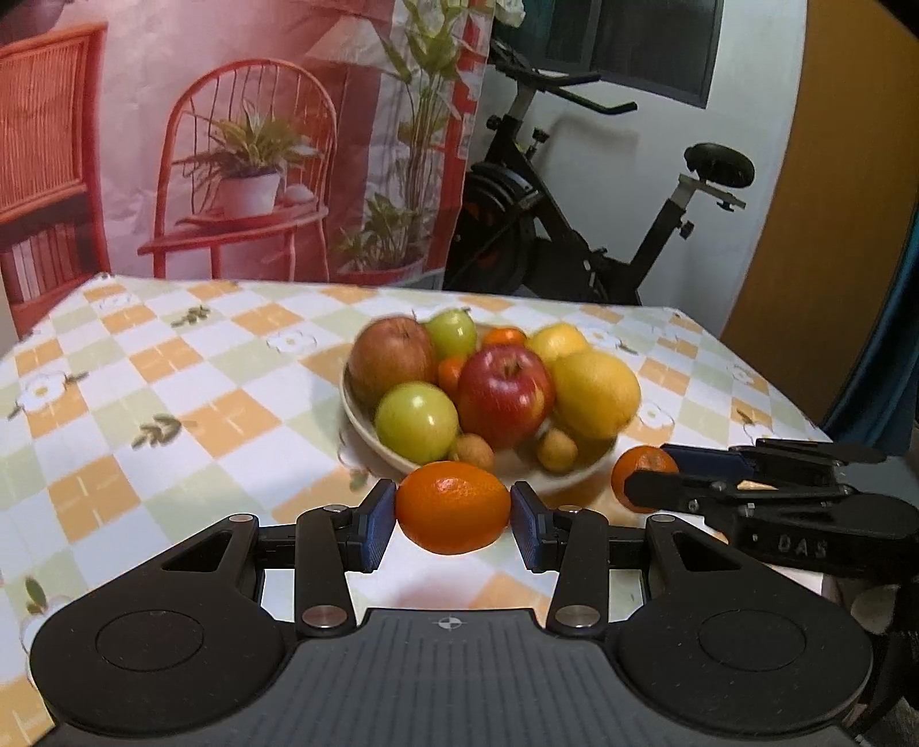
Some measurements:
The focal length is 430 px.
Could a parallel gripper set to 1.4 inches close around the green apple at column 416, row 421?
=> no
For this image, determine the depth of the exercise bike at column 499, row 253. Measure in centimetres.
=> Close to 136.7 centimetres.
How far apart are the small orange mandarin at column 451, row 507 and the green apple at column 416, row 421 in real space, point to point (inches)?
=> That's roughly 3.8 inches.
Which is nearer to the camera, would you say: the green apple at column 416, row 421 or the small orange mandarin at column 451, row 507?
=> The small orange mandarin.
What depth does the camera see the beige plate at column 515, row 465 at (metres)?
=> I'd estimate 0.272 metres.
